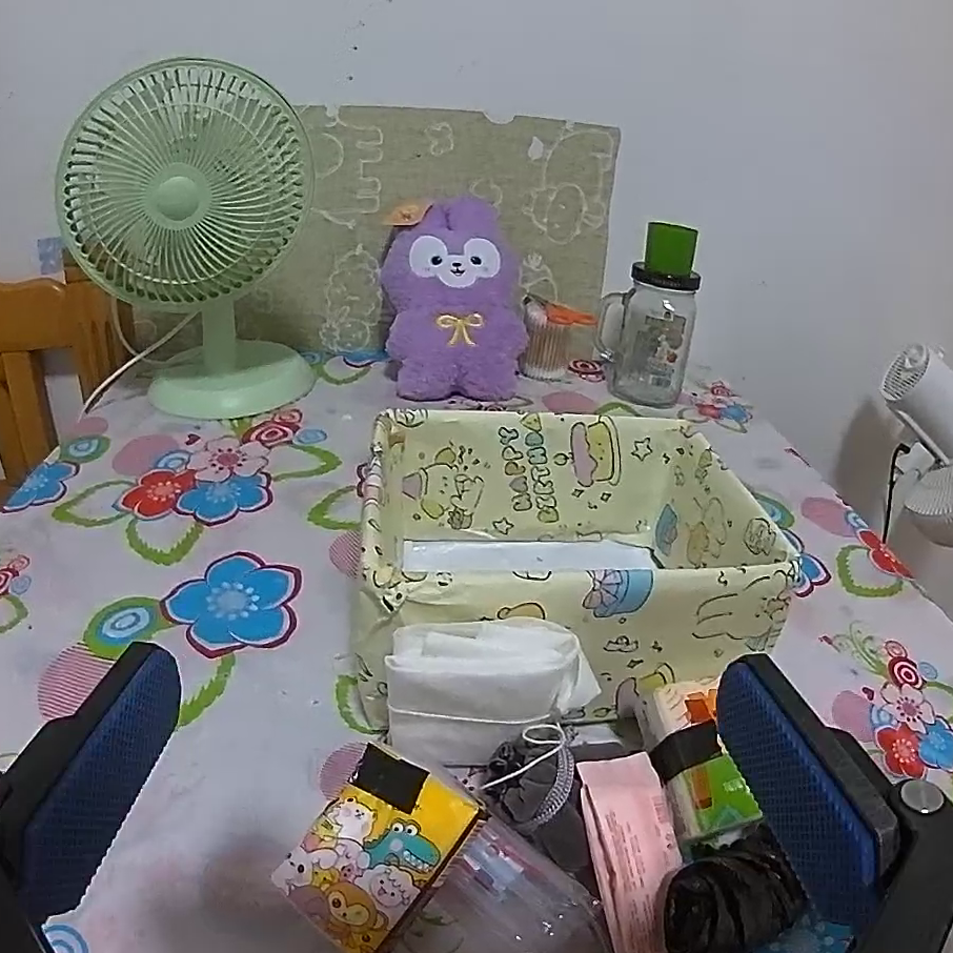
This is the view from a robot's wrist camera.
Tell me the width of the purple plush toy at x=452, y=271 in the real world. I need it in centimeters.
12.5cm.
